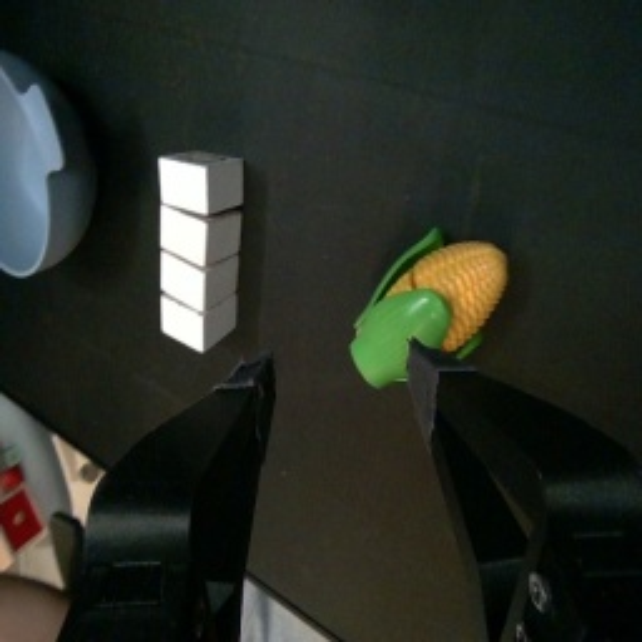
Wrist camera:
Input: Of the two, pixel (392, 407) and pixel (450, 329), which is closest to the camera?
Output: Pixel (450, 329).
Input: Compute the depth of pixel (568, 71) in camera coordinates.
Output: 16.4 cm.
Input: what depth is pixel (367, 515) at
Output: 26.9 cm.
